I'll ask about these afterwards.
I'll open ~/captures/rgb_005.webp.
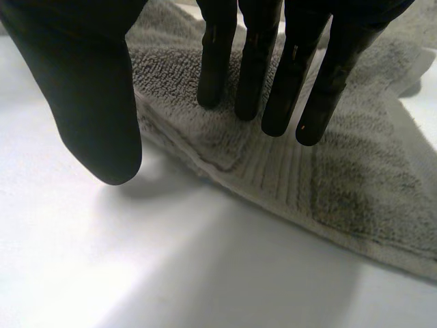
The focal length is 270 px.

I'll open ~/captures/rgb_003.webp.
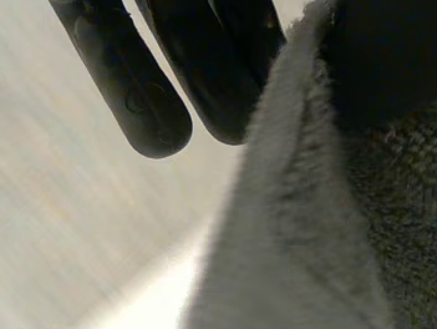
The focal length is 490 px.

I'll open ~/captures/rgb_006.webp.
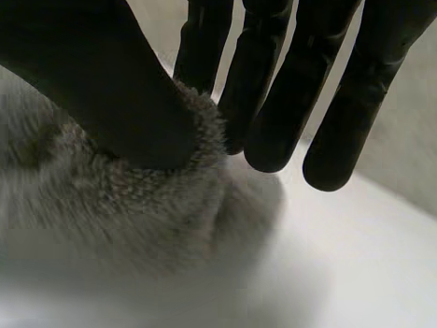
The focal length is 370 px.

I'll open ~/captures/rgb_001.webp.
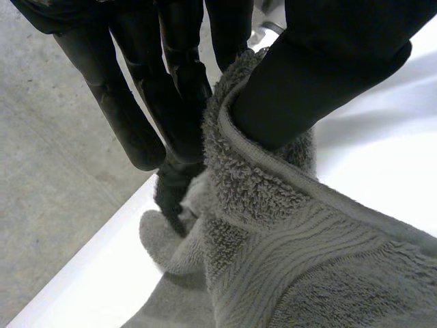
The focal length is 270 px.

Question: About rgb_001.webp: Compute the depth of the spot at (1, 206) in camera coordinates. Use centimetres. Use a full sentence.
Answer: The spot at (1, 206) has a depth from the camera of 67.0 centimetres.

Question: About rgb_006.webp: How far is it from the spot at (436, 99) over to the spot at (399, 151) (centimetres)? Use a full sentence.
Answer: The spot at (399, 151) lies at a distance from the spot at (436, 99) of about 8.6 centimetres.

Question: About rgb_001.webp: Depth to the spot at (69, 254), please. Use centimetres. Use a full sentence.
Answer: The spot at (69, 254) lies at roughly 75.2 centimetres from the camera.

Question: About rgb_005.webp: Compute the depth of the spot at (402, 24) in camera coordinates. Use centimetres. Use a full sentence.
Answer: From the lens, the spot at (402, 24) is about 53.0 centimetres away.

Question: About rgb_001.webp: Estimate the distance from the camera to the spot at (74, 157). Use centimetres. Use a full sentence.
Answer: The camera is separated from the spot at (74, 157) by 77.3 centimetres.

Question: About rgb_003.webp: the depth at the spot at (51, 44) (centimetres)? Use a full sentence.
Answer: The camera sees the spot at (51, 44) at a depth of 55.5 centimetres.

